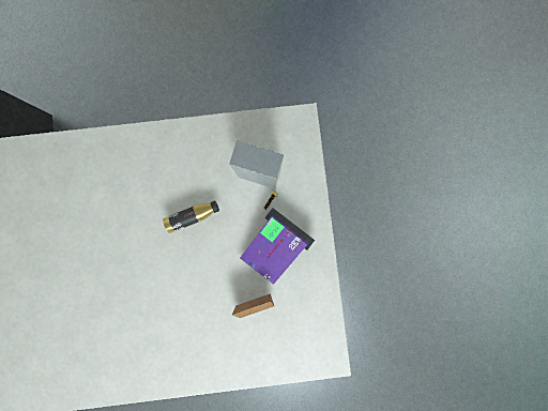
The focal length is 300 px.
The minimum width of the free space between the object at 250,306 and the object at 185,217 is 235 millimetres.
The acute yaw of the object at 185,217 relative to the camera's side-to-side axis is 22 deg.
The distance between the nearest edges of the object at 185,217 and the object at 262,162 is 85 millimetres.
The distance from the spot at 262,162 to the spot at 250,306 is 346 millimetres.
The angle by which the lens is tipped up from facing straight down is 3 deg.
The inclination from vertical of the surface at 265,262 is 67 deg.
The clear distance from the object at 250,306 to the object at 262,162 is 273 millimetres.
